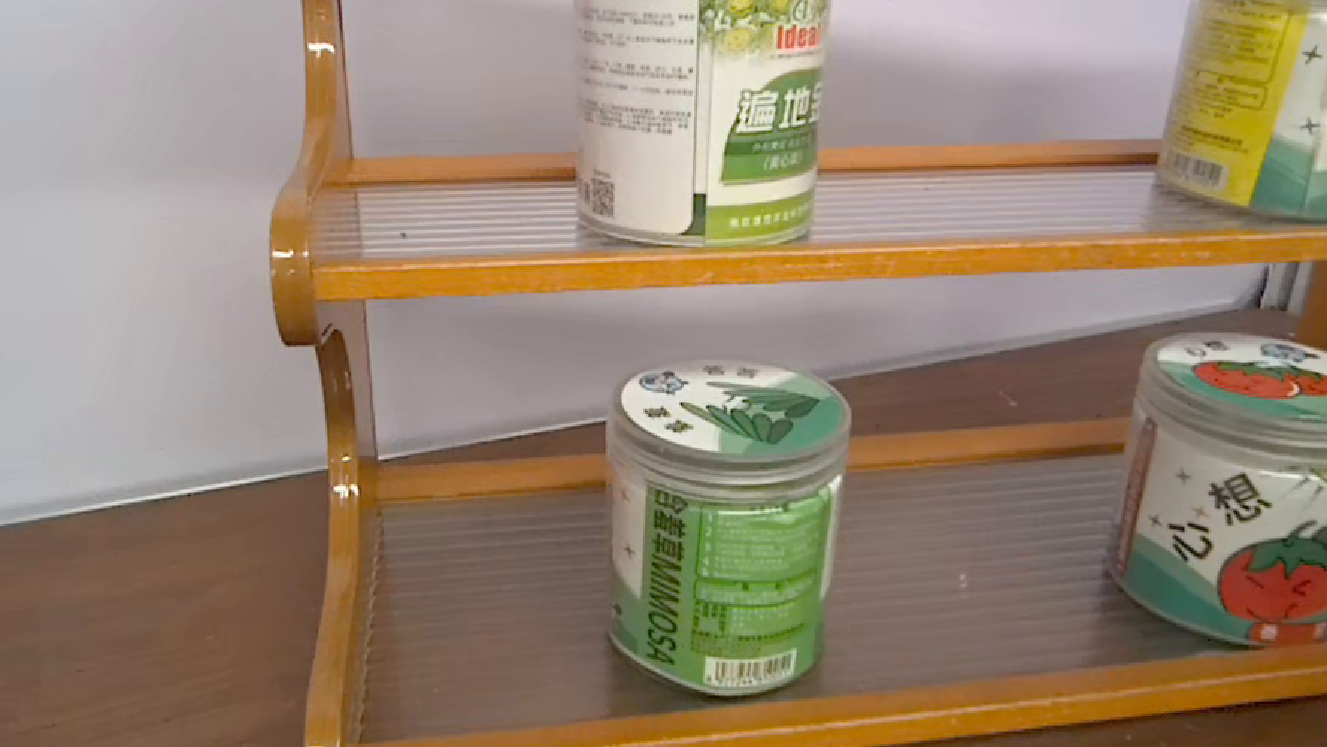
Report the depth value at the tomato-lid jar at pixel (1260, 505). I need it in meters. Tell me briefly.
The camera is separated from the tomato-lid jar at pixel (1260, 505) by 0.350 m.
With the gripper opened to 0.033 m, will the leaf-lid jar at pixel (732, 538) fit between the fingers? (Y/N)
N
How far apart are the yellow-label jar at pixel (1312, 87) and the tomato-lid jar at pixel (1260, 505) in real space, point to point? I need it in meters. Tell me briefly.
Straight-line distance, the yellow-label jar at pixel (1312, 87) to the tomato-lid jar at pixel (1260, 505): 0.136 m.
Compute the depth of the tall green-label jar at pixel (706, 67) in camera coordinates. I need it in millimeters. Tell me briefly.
The depth of the tall green-label jar at pixel (706, 67) is 303 mm.
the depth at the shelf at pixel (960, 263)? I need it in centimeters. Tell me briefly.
The distance between the lens and the shelf at pixel (960, 263) is 31.3 cm.
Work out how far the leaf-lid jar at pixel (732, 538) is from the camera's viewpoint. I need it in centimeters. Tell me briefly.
The leaf-lid jar at pixel (732, 538) has a depth from the camera of 32.2 cm.
